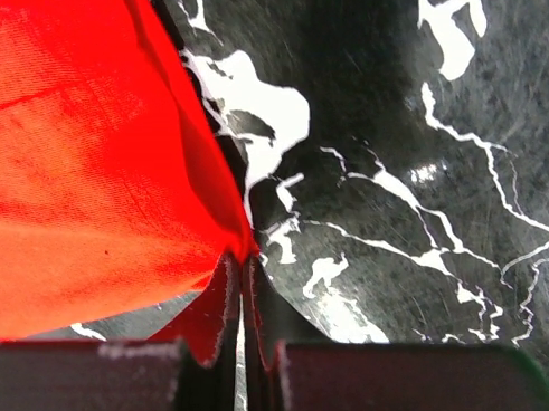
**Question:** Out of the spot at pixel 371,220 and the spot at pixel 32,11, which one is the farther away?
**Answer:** spot at pixel 371,220

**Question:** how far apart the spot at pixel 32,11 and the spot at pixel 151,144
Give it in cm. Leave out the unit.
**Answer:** 4.6

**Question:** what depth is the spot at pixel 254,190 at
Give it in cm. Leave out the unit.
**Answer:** 13.6

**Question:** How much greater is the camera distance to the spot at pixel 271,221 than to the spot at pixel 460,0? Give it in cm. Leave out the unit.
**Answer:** 4.1

